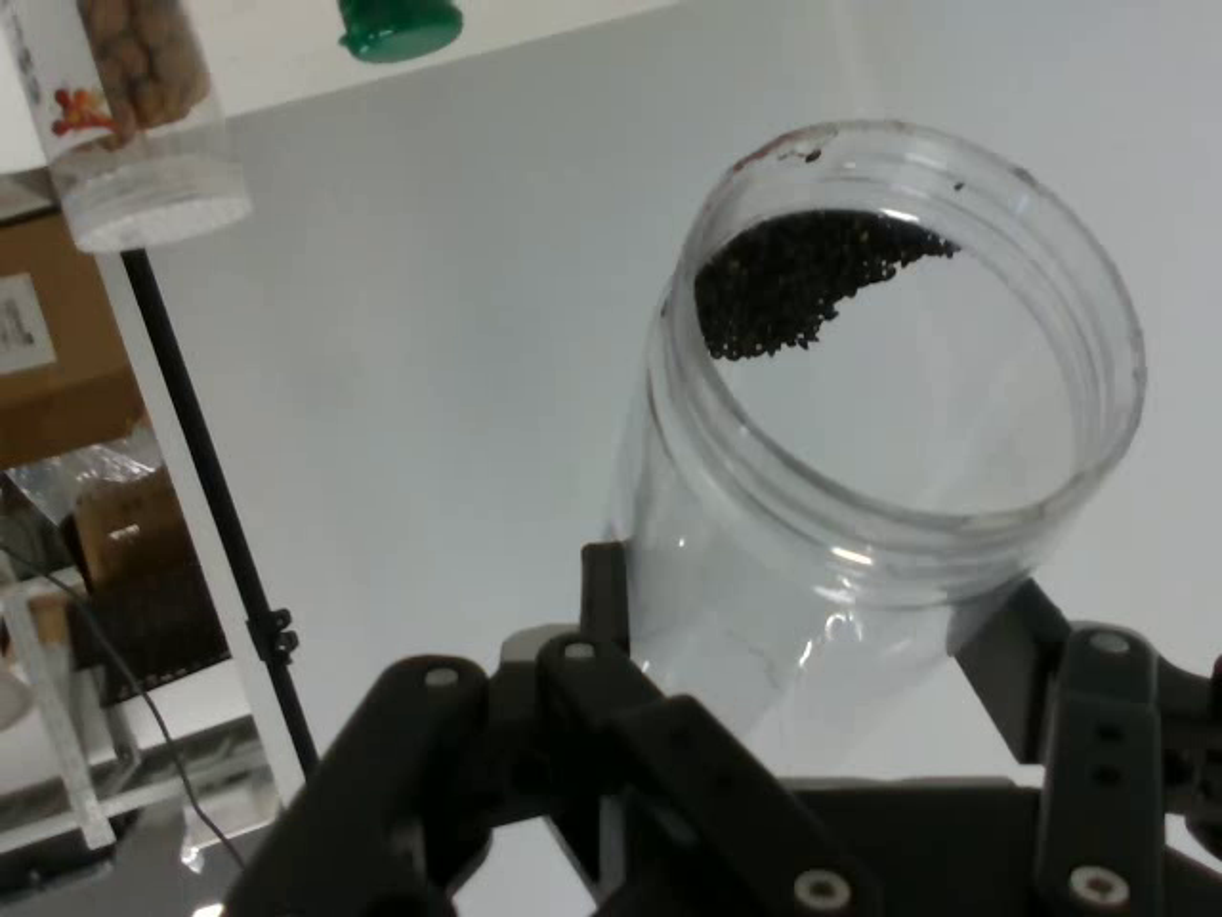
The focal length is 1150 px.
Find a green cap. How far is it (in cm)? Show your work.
Location: (388, 29)
Opposite edges: (346, 31), (461, 31)
Size in the image = 461 - 346 = 115 px
True size ≈ 3.5 cm
Depth = focal length × true size / size in the image = 1150 × 3.5 / 115 = 35.0 cm
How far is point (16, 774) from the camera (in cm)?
338.1
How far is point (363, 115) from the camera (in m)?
1.012
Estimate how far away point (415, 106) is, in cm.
101.1
